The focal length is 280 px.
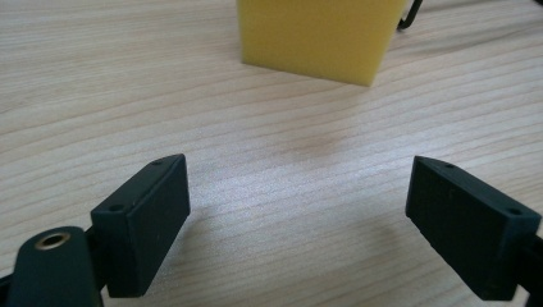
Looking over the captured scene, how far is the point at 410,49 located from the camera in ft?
0.52

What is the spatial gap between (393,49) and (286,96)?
7.3 centimetres

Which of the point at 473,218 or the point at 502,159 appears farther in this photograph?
the point at 502,159

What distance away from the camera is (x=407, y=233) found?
0.345 ft

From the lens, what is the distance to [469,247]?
69 millimetres

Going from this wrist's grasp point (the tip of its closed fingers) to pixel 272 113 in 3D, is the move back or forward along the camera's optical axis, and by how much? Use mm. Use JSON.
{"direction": "forward", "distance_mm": 19}

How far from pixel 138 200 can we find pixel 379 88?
0.12 m

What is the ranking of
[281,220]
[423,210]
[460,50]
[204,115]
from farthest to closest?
[460,50] > [204,115] > [281,220] > [423,210]

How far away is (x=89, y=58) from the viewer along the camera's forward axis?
0.485ft

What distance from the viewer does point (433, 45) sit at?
0.16m

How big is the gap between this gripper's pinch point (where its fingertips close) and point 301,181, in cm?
0.5

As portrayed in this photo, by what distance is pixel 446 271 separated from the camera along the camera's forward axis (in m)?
0.10

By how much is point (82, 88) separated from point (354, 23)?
0.13 meters

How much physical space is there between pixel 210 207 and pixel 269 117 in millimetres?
50

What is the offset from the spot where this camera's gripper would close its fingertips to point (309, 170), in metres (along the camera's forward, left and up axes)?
(0.004, -0.006, 0.000)

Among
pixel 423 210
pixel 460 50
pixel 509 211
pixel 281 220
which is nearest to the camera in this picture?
pixel 509 211

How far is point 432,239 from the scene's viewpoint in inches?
3.21

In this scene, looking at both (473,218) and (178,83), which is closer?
(473,218)

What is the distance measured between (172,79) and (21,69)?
79mm

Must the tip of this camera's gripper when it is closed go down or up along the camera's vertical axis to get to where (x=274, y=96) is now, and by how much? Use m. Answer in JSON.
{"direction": "up", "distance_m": 0.036}

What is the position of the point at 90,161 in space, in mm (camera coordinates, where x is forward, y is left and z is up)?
(117, 77, -3)

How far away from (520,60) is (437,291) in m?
0.14

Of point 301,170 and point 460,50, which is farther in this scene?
point 460,50

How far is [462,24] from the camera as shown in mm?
171

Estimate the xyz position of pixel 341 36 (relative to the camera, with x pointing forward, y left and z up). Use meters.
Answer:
(0.121, -0.030, 0.051)

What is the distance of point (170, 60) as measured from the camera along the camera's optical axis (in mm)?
148

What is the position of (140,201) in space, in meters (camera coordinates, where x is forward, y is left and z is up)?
(0.065, 0.031, -0.011)
